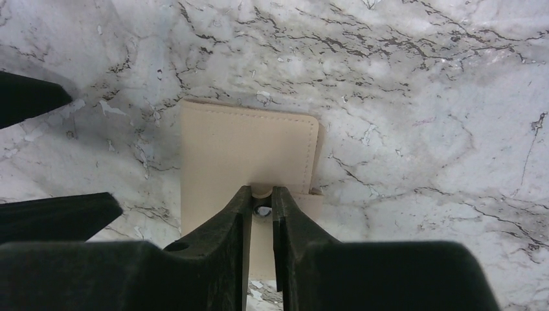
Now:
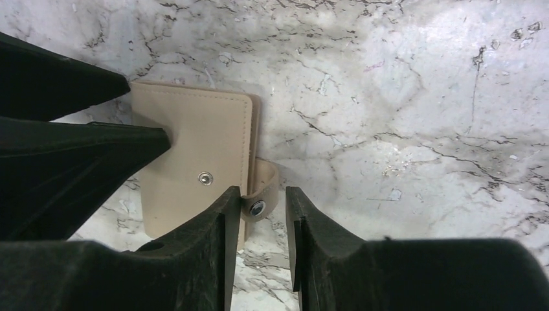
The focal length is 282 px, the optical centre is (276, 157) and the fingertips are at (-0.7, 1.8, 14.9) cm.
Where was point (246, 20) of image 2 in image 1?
[290, 61]
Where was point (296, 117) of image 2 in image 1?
[334, 164]
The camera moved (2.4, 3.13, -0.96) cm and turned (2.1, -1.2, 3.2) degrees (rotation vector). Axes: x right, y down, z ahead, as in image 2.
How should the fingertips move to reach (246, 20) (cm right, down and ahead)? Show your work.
Same point in image 1: (290, 61)
Lens distortion: small
Corrected for the turn = (290, 61) rotated by (-2.1, 1.2, -3.2) degrees = (291, 72)
Shift in y = 72 - 20 = 52 px
Pixels from centre = 72 - 157 = -85 px
Depth = (focal length · move down - pixels from centre · move ahead) / shift = (282 · 3.13 - (-85) · (-0.96)) / 52 = (882.66 - 81.6) / 52 = 801.06 / 52 = 15.4 cm
Right of the camera = (x - centre x) · depth / focal length = (246 - 276) · 15.4 / 282 = -1.6 cm
Down from the camera = (y - centre y) · depth / focal length = (20 - 157) · 15.4 / 282 = -7.5 cm
Offset = (right, down, depth) - fingertips = (-1.6, -7.5, 15.4) - (-0.7, 1.8, 14.9) = (-0.9, -9.3, 0.5) cm
Would closing now pinch that exact spot? no
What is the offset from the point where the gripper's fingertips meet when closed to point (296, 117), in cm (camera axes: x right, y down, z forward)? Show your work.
Same point in image 1: (334, 164)
Lens distortion: small
Corrected for the turn = (334, 164) rotated by (-2.1, 1.2, -3.2) degrees = (341, 171)
Shift in y = 171 - 117 = 54 px
Pixels from centre = 171 - 157 = 14 px
Depth = (focal length · move down - pixels from centre · move ahead) / shift = (282 · 3.13 - 14 · (-0.96)) / 54 = (882.66 - (-13.44)) / 54 = 896.1 / 54 = 16.6 cm
Right of the camera = (x - centre x) · depth / focal length = (296 - 276) · 16.6 / 282 = 1.2 cm
Down from the camera = (y - centre y) · depth / focal length = (117 - 157) · 16.6 / 282 = -2.4 cm
Offset = (right, down, depth) - fingertips = (1.2, -2.4, 16.6) - (-0.7, 1.8, 14.9) = (1.9, -4.2, 1.7) cm
Would closing now pinch that exact spot? no
